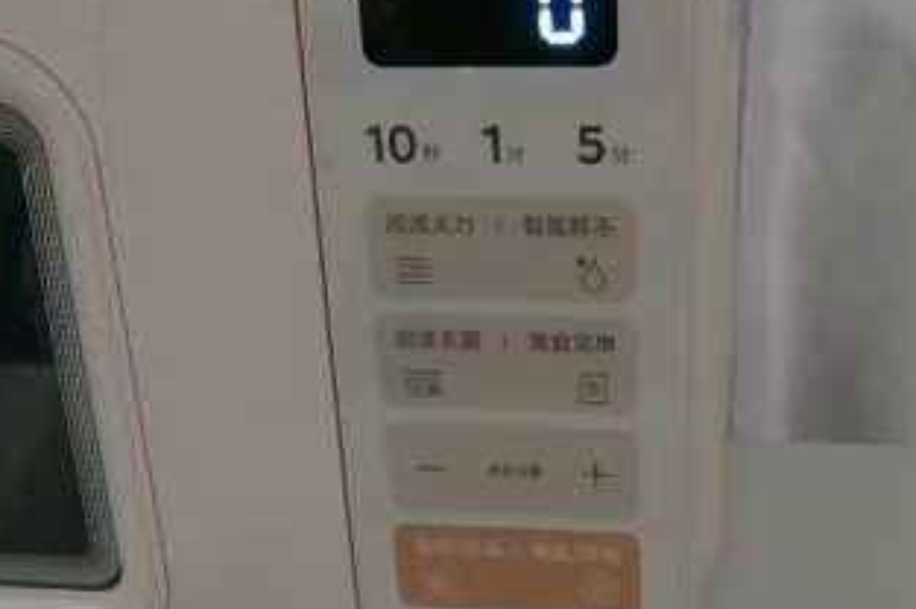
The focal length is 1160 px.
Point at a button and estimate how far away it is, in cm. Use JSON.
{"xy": [481, 469], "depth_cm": 26.6}
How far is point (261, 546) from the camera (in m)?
0.281
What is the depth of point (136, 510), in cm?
28.4
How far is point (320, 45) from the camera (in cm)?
23.7
